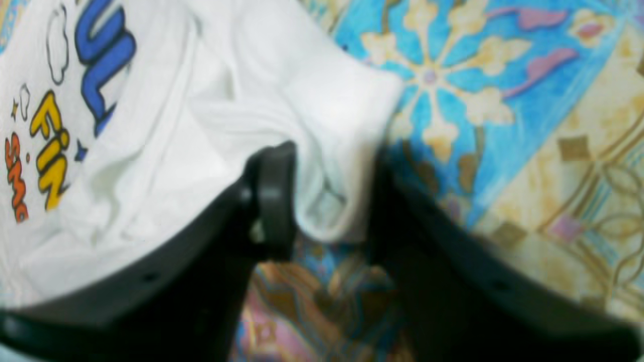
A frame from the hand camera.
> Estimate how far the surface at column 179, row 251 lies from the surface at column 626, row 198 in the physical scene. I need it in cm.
12 centimetres
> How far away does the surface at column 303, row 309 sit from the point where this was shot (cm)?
13 centimetres
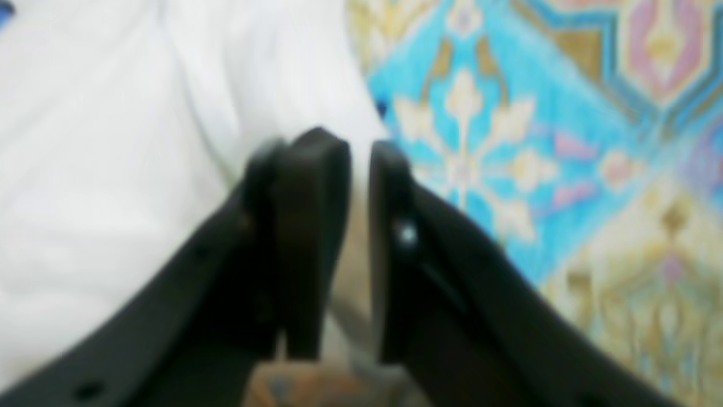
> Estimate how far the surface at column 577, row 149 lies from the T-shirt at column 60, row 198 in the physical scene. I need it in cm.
17 centimetres
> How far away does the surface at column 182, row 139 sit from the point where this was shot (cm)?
17 centimetres
